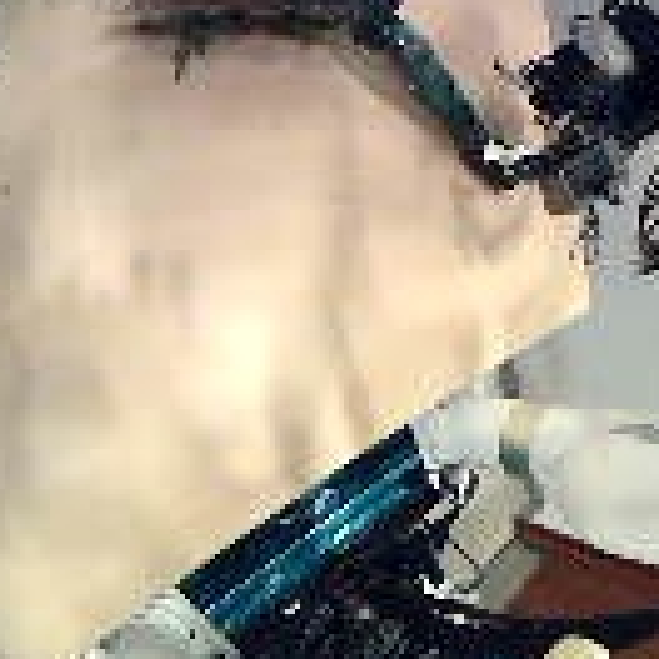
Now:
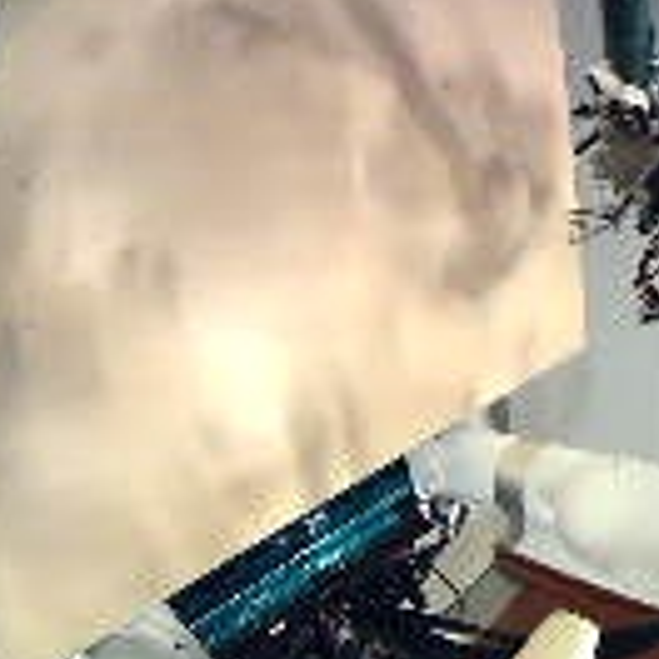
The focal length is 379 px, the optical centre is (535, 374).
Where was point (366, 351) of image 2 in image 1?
[361, 326]
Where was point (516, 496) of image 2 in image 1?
[522, 464]
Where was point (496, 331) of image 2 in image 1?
[495, 298]
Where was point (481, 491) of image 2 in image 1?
[489, 459]
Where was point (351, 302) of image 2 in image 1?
[342, 276]
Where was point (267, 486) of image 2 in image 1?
[270, 470]
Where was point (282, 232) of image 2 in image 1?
[264, 211]
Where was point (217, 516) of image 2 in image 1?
[222, 504]
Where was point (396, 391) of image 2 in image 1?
[395, 365]
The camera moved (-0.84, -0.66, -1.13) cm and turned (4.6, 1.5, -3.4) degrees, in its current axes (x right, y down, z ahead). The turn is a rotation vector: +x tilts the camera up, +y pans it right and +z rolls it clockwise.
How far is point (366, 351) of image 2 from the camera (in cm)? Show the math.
In image 1: (361, 326)
Lens distortion: too large to triangulate
Depth by eye ≈ 36.3 cm
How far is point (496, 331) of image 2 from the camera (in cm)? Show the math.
In image 1: (495, 298)
Lens distortion: small
With the camera's turn undone = (495, 298) rotated by (-4.6, -1.5, 3.4) degrees = (489, 327)
Shift in x = 489 - 496 = -7 px, too small to triangulate
Depth by eye ≈ 53.3 cm
